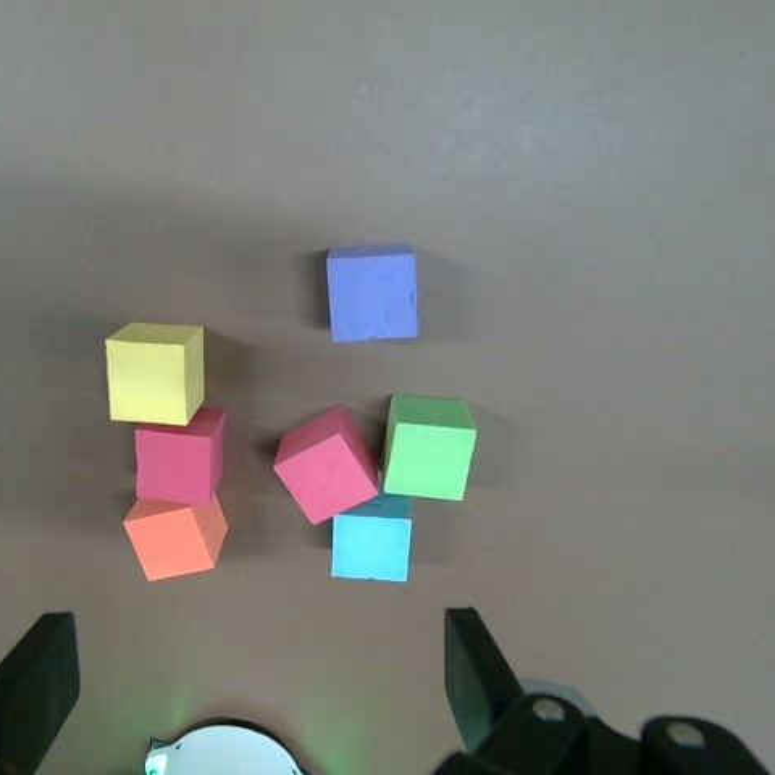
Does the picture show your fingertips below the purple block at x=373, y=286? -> Yes.
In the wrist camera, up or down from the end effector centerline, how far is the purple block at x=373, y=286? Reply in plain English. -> In the wrist camera image, the vertical offset of the purple block at x=373, y=286 from the gripper's pointing line is 9.9 centimeters up.
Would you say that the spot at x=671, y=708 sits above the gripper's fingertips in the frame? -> No.
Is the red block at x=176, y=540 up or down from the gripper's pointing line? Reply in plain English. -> In the end effector's frame, the vertical direction toward the red block at x=176, y=540 is down.
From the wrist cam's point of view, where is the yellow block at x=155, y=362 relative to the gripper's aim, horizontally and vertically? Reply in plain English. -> Lining up the fingers on the yellow block at x=155, y=362 means moving them 9.4 centimeters left and 4.6 centimeters up.
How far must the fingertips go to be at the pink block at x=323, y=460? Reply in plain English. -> Distance from the claw tips to the pink block at x=323, y=460 is estimated at 30.8 centimeters.
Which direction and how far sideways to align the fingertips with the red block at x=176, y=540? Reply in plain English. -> The left/right displacement of the red block at x=176, y=540 relative to the tool tip is 8.8 centimeters left.
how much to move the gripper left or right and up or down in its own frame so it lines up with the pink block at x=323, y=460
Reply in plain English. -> To line the gripper up with the pink block at x=323, y=460 in its own frame, it should move 2.9 centimeters right and 2.9 centimeters down.
